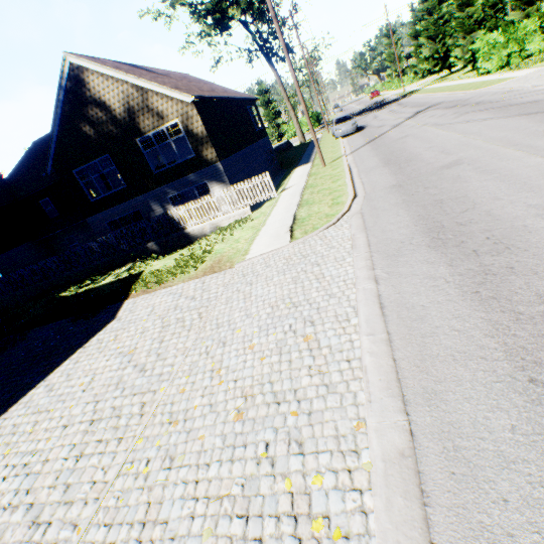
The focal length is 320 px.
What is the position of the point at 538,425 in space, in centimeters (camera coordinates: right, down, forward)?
(226, 129, 279)

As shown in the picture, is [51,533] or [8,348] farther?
[8,348]

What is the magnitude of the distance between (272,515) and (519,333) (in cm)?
320

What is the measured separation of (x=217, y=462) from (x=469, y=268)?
14.6ft

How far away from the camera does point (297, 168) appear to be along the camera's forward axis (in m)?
20.8

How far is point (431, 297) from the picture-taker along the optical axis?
4.73m

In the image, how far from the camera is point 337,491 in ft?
9.72

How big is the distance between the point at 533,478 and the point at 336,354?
228 cm

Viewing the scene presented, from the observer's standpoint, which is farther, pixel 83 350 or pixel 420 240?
pixel 83 350

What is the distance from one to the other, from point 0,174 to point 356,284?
189 feet

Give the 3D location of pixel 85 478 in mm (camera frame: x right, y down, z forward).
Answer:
(-2462, 2700, 4405)

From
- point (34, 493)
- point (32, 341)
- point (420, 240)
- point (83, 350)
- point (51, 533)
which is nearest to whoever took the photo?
point (51, 533)

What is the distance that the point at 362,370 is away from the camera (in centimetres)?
405

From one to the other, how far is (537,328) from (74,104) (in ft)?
72.8

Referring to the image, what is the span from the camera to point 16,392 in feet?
25.1

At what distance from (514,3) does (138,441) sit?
1719 inches

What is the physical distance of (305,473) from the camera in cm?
320

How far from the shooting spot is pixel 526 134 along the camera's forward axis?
941cm

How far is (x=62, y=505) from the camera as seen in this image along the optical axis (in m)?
4.16

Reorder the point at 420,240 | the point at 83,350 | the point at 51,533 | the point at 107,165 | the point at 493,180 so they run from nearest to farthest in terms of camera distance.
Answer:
the point at 51,533 → the point at 420,240 → the point at 493,180 → the point at 83,350 → the point at 107,165

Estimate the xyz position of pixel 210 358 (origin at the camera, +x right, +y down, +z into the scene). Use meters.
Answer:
(-1.06, 1.47, 5.65)

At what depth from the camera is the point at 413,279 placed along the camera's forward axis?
529 centimetres

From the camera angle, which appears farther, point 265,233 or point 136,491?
point 265,233
